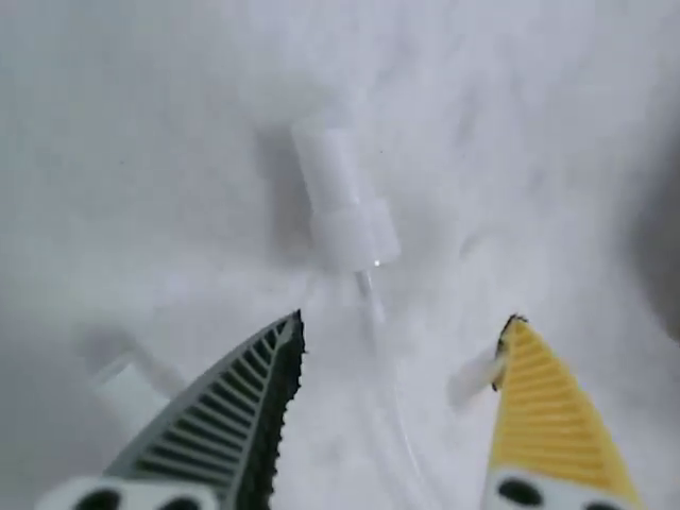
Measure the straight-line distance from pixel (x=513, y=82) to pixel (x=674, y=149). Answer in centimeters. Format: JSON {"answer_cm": 4.9}
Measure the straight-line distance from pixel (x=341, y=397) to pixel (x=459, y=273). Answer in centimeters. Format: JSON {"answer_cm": 5.3}
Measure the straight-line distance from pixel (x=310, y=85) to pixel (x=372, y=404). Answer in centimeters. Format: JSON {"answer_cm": 9.6}
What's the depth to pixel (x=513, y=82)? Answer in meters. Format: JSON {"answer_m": 0.129}
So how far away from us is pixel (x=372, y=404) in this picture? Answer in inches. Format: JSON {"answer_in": 5.9}
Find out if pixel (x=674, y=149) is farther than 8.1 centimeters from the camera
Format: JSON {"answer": true}
